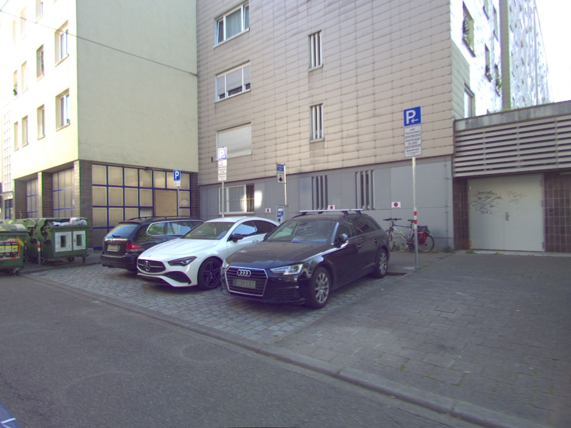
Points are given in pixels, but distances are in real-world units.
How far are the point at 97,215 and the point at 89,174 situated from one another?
65.9 inches

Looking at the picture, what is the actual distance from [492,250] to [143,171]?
14.0m

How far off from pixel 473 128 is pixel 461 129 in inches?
12.0

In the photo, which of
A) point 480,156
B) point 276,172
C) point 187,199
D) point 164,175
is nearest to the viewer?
point 480,156

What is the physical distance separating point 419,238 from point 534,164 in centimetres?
368

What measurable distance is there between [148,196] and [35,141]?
6.35 meters

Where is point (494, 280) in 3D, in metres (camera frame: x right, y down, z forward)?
(3.88, 1.21, 6.94)

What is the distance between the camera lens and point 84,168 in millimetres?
13773

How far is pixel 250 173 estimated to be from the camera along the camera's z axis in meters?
15.9

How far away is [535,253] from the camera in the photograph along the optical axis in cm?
1056

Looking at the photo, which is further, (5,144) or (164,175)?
(5,144)

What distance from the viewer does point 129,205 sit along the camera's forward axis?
15572 mm

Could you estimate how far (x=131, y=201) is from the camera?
15635 millimetres

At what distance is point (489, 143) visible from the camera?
34.7ft

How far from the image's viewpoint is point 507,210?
11.1 meters

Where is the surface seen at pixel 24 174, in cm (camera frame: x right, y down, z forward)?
(-1347, -198, 1753)

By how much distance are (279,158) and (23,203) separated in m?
15.2

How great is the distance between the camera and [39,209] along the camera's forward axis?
16.3 meters

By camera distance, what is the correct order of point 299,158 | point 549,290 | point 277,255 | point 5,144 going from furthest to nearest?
point 5,144, point 299,158, point 549,290, point 277,255

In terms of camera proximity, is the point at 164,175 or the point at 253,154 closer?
the point at 253,154

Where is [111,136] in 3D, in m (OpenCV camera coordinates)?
(-7.40, -3.22, 14.66)

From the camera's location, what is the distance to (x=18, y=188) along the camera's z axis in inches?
748
